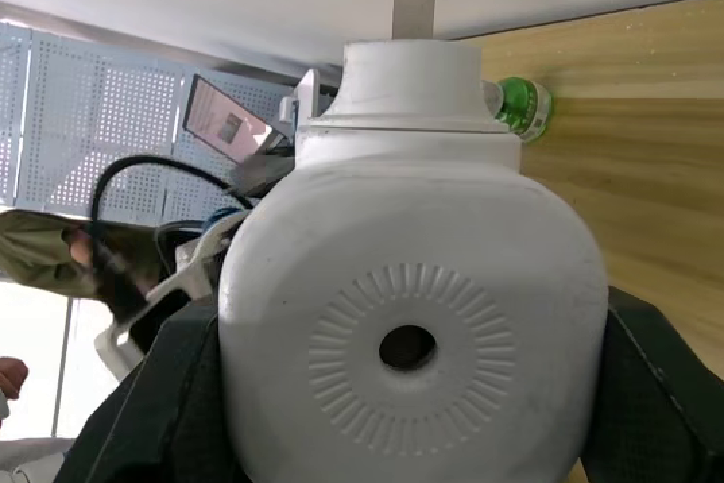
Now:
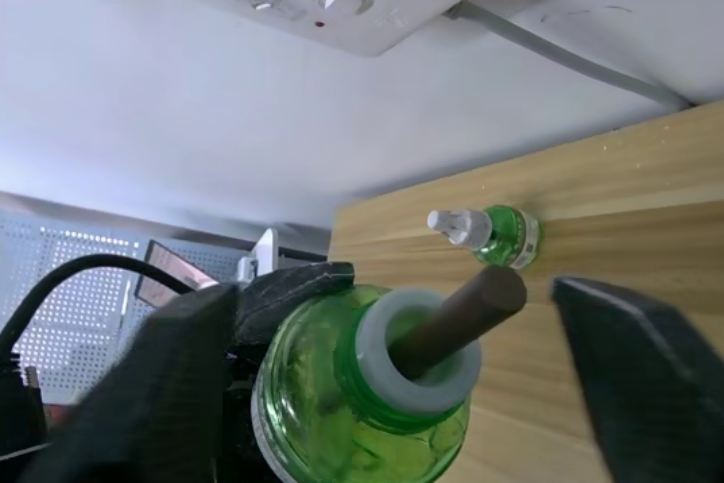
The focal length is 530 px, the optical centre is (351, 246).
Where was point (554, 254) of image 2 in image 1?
[561, 132]
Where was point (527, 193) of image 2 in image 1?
[548, 66]
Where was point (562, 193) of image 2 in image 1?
[579, 70]
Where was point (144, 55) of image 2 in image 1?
out of view
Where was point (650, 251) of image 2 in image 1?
[643, 140]
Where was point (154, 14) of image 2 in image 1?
out of view
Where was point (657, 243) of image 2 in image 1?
[650, 133]
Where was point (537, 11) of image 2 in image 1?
out of view
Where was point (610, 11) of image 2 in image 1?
out of view
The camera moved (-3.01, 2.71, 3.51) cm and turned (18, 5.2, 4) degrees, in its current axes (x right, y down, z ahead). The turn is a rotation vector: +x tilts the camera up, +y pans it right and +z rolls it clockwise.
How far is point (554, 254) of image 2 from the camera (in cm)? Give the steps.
Match in image 1: (561, 132)
Lens distortion: small
Corrected for the turn = (561, 132) rotated by (-18, -5.2, -4) degrees = (501, 289)
Parallax in x = 501 - 554 = -53 px
Pixels from centre = 501 - 351 = 150 px
Depth = (focal length × move right - pixels from centre × move ahead) / parallax = (530 × (-3.01) - 150 × 3.51) / (-53) = (-1595.3 - 526.5) / (-53) = -2121.8 / (-53) = 40.0 cm
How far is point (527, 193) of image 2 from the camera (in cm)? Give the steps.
Match in image 1: (548, 66)
Lens distortion: small
Corrected for the turn = (548, 66) rotated by (-18, -5.2, -4) degrees = (479, 231)
Parallax in x = 479 - 527 = -48 px
Pixels from centre = 479 - 351 = 128 px
Depth = (focal length × move right - pixels from centre × move ahead) / parallax = (530 × (-3.01) - 128 × 3.51) / (-48) = (-1595.3 - 449.28) / (-48) = -2044.58 / (-48) = 42.6 cm
